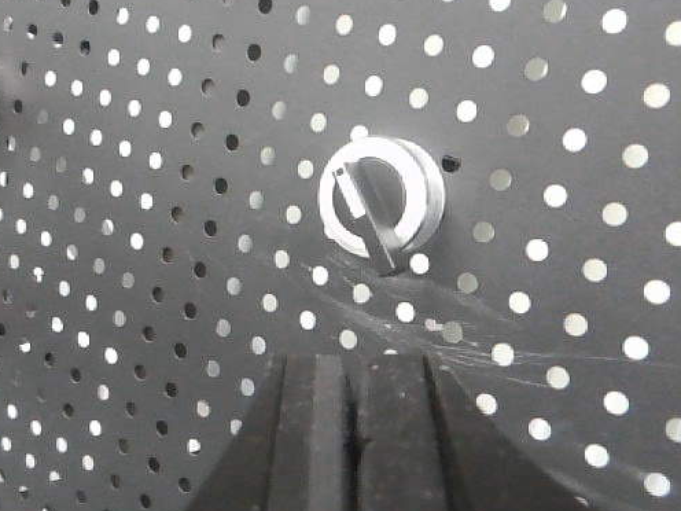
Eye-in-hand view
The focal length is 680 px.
How far is the surface at (525, 3) from me, looking through this camera? Give it in inches. Answer: Approx. 7.9 inches.
the surface at (102, 190) further than 5.6 inches from cam
Reply YES or NO. Answer: YES.
the surface at (265, 348) further than 22 inches from cam
Reply YES or NO. Answer: NO.
The surface at (287, 287) closer than 5.8 inches to the lens? Reply YES or NO. Answer: NO.
